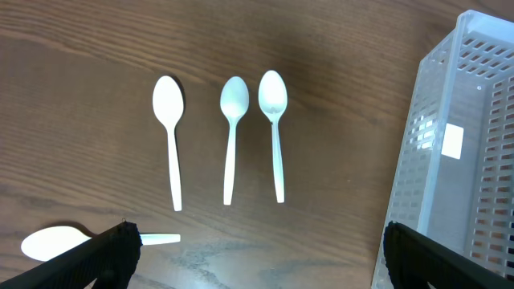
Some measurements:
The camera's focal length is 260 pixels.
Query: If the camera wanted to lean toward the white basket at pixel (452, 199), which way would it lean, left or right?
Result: right
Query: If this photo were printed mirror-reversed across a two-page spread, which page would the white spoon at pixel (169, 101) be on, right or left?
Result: right
